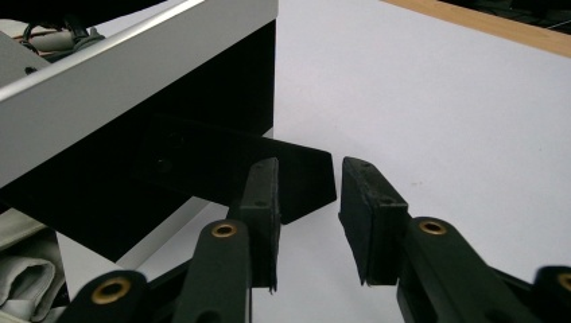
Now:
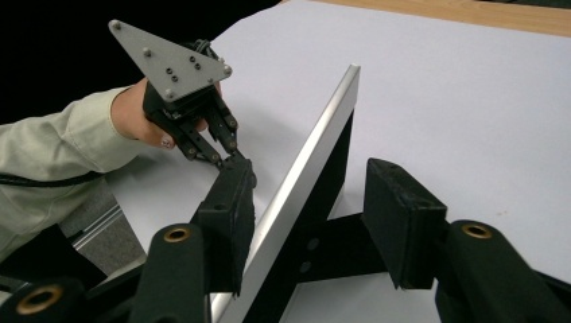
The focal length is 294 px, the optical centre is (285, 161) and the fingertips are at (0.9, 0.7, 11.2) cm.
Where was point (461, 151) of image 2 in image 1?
[394, 123]
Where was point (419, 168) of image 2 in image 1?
[350, 133]
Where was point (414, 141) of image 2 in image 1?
[353, 109]
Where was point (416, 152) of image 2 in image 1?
[353, 119]
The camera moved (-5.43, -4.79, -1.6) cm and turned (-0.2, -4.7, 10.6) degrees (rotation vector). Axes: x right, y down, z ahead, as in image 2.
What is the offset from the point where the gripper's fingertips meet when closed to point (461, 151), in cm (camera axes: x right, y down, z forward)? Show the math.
Match in image 1: (394, 123)
Lens distortion: small
With the camera's turn undone = (394, 123) rotated by (0.2, 4.7, -10.6) degrees = (413, 98)
Shift in y = 98 - 151 = -53 px
Pixels from centre = 98 - 161 = -63 px
Depth = (focal length * move down - pixels from centre * move ahead) / shift = (294 * (-4.79) - (-63) * (-1.6)) / (-53) = (-1408.26 - 100.8) / (-53) = -1509.06 / (-53) = 28.5 cm
Right of the camera = (x - centre x) * depth / focal length = (461 - 285) * 28.5 / 294 = 17.1 cm
Down from the camera = (y - centre y) * depth / focal length = (151 - 161) * 28.5 / 294 = -1.0 cm
From the fingertips = (right, down, depth) - fingertips = (17.1, -1.0, 28.5) - (0.9, 0.7, 11.2) = (16.2, -1.7, 17.3) cm
Between the fingers? no
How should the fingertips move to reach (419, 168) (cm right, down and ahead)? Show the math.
Match in image 1: (350, 133)
Lens distortion: small
With the camera's turn undone = (350, 133) rotated by (0.2, 4.7, -10.6) degrees = (369, 117)
Shift in y = 117 - 168 = -51 px
Pixels from centre = 117 - 161 = -44 px
Depth = (focal length * move down - pixels from centre * move ahead) / shift = (294 * (-4.79) - (-44) * (-1.6)) / (-51) = (-1408.26 - 70.4) / (-51) = -1478.66 / (-51) = 29.0 cm
Right of the camera = (x - centre x) * depth / focal length = (419 - 285) * 29.0 / 294 = 13.2 cm
Down from the camera = (y - centre y) * depth / focal length = (168 - 161) * 29.0 / 294 = 0.7 cm
From the fingertips = (right, down, depth) - fingertips = (13.2, 0.7, 29.0) - (0.9, 0.7, 11.2) = (12.3, 0.0, 17.8) cm
Between the fingers? no
